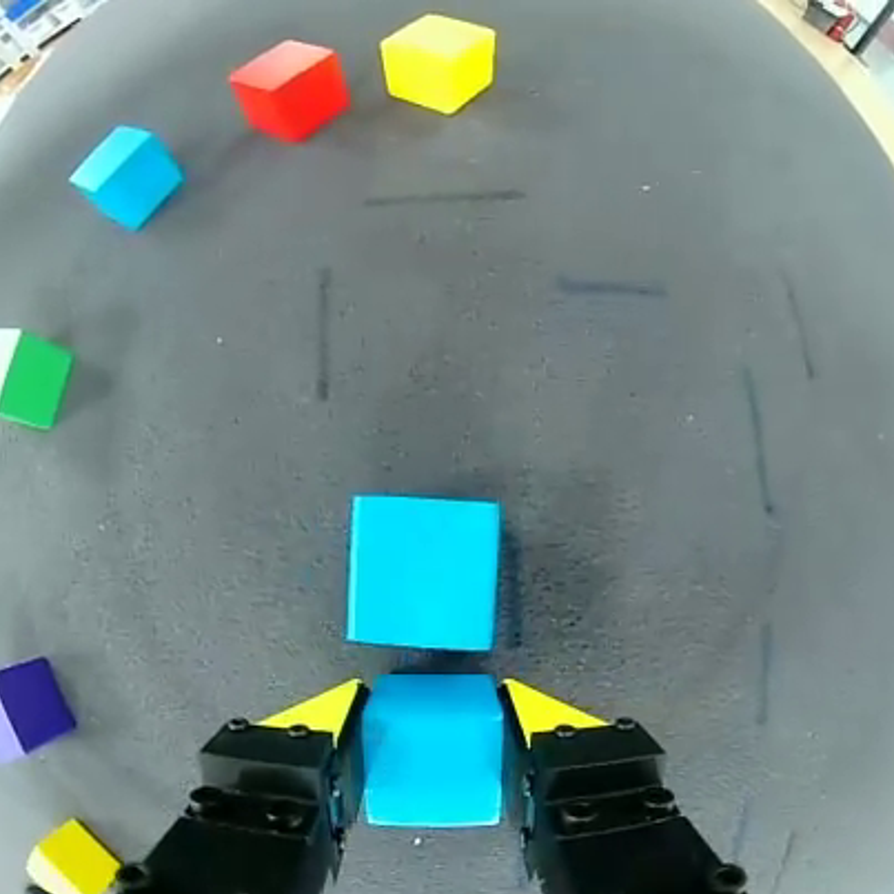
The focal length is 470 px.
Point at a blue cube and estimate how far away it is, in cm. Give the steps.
Location: (422, 553)
Edges: (419, 648), (427, 500)
Size in pixels = √((427 − 419)² + (648 − 500)²) = 148 px
Physical size ≈ 2.9 cm
Depth = focal length × physical size ÷ size in pixels = 470 × 2.9 ÷ 148 = 9.2 cm
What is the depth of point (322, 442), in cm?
12.1
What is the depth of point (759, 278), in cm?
12.1
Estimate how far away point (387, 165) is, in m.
0.12
